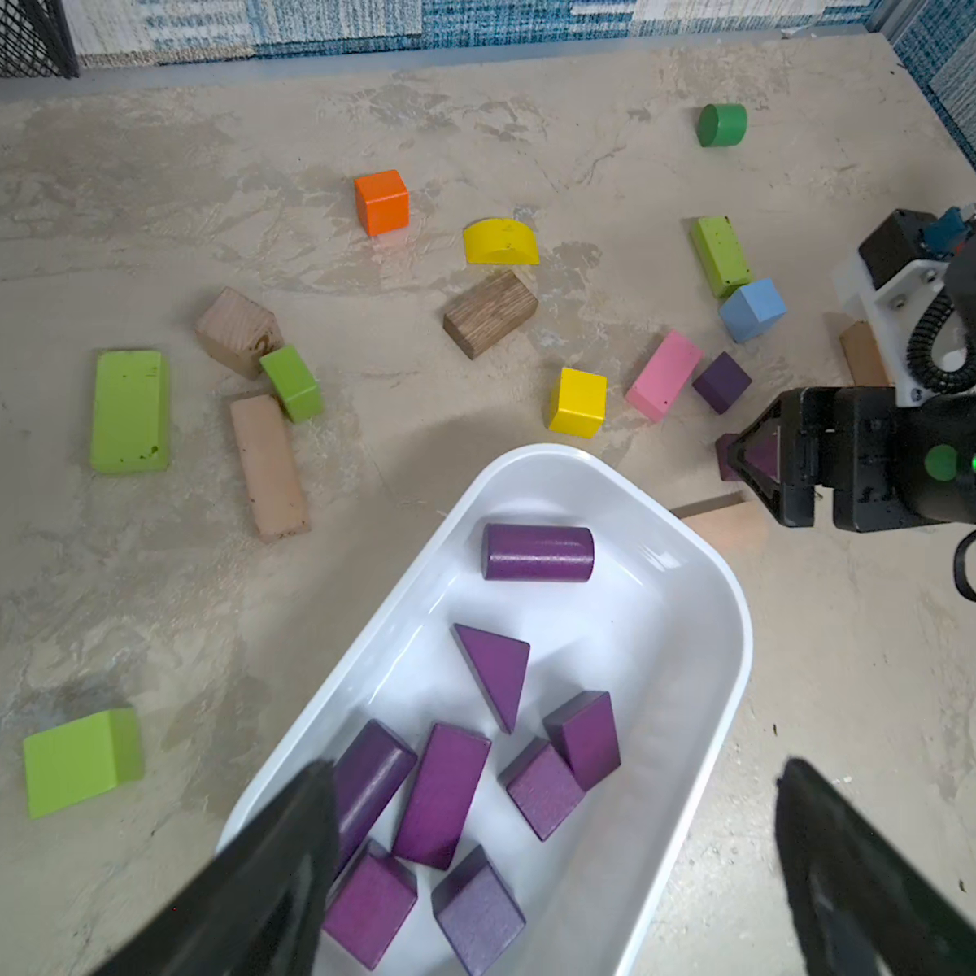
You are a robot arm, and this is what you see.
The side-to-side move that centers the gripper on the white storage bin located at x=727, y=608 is 9 cm to the right.
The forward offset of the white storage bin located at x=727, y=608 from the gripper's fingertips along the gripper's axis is 16 cm.
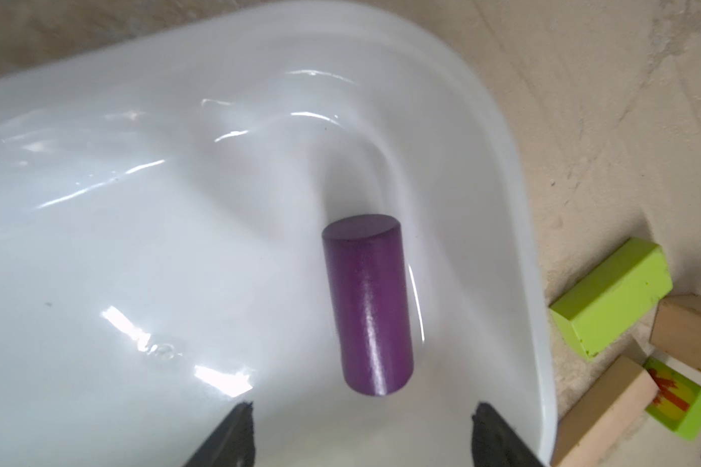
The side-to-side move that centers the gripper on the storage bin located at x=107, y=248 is 9 cm to the left.
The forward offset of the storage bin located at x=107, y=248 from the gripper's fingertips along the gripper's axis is 4 cm.
